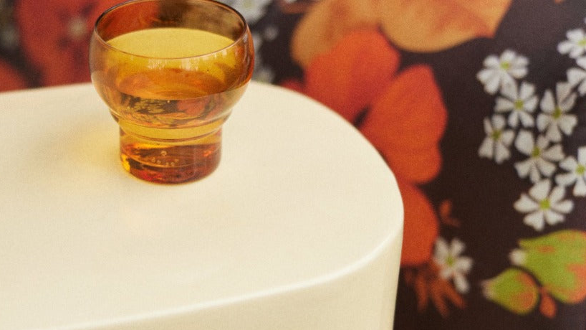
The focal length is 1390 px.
> Determine the length of the glass base at [170, 158].
(a) 2.6 cm
(b) 5.2 cm
(c) 1.3 cm
(b)
